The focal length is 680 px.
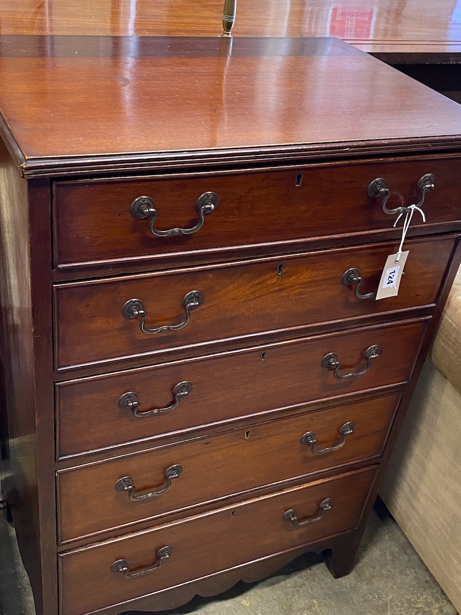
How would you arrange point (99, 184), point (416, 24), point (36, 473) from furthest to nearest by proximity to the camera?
point (416, 24)
point (36, 473)
point (99, 184)

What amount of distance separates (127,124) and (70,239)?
16 cm

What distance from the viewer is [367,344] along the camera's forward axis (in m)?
1.10

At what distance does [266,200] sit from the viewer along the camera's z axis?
85 centimetres

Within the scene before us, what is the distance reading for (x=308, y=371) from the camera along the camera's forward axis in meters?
1.07

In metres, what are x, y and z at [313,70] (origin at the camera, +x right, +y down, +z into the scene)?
(0.13, -0.38, 1.09)

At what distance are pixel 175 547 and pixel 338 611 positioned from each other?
0.45m

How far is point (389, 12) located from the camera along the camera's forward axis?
1658 mm

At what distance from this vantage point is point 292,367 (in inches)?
41.4

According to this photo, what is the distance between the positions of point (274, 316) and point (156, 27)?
676 millimetres

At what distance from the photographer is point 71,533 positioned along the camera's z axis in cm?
104

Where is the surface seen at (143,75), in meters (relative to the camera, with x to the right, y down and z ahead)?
(-0.12, -0.33, 0.97)

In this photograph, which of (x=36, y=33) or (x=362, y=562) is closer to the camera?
(x=36, y=33)

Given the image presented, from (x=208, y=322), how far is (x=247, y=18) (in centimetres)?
85

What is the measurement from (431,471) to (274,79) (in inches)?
33.7

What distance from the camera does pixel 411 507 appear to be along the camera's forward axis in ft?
4.89

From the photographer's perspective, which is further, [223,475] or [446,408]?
[446,408]

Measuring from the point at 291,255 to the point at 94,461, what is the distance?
0.41m

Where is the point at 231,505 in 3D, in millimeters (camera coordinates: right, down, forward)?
(2, 346, 1182)

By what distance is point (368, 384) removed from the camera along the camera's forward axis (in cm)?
116

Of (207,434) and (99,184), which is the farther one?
(207,434)

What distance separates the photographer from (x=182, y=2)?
1.57 meters

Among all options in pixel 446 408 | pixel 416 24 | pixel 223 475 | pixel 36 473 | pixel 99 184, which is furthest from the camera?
pixel 416 24
